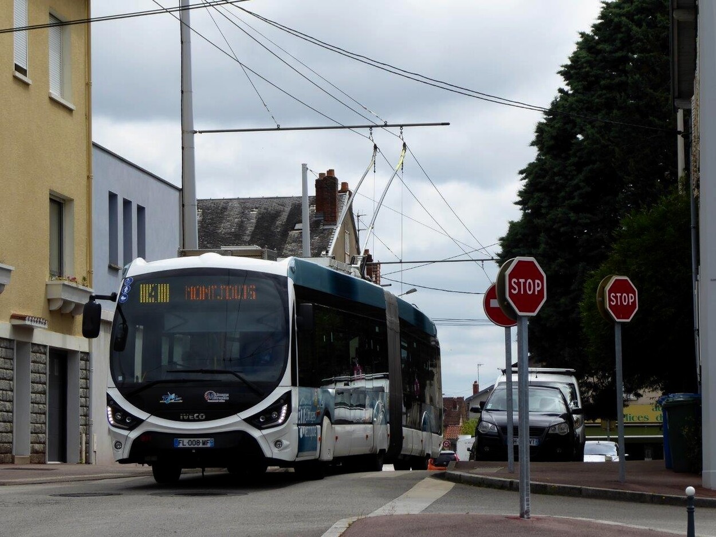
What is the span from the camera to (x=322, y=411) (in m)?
16.7

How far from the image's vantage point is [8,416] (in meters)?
23.0

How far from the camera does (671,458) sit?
1809cm

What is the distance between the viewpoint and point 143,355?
15.3 m

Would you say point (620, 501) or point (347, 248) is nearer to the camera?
point (620, 501)

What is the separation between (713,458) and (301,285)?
540 cm

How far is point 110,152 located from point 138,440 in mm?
15313

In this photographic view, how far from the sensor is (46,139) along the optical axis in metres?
25.0

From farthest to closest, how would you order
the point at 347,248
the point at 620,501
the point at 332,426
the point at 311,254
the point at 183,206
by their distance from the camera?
1. the point at 347,248
2. the point at 311,254
3. the point at 183,206
4. the point at 332,426
5. the point at 620,501

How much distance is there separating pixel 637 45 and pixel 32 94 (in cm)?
1984

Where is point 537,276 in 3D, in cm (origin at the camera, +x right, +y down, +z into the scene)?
(150, 6, 1070)

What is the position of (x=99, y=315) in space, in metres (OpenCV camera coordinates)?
(-3.17, 0.57, 15.66)

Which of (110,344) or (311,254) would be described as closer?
(110,344)

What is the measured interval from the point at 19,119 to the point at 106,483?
9359mm

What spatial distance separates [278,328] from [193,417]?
4.84 ft

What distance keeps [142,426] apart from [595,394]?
24960 millimetres

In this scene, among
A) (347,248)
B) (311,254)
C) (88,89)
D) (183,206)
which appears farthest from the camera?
(347,248)

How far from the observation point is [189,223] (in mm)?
22844

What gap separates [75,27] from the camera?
26812 millimetres

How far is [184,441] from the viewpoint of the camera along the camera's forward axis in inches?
587

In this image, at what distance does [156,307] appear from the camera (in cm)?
1552

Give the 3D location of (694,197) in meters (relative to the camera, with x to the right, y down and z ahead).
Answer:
(5.37, -1.14, 20.42)

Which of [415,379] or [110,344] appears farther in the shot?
[415,379]
